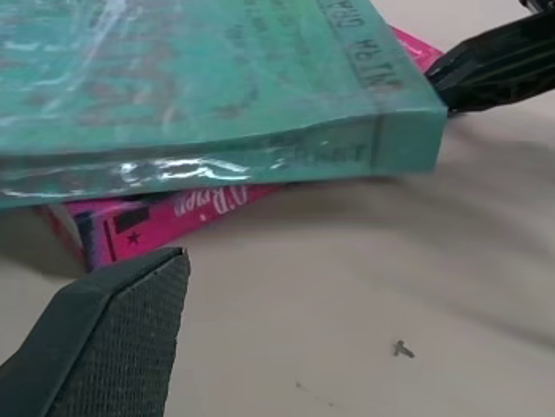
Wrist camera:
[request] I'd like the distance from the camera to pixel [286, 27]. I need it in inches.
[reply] 11.8
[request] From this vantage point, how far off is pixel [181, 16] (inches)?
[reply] 12.1
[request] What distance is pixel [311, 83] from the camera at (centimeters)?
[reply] 26.0
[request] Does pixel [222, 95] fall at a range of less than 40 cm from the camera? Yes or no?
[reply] yes
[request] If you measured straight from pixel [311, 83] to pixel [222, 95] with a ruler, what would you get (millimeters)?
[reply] 38
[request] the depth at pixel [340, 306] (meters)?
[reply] 0.212
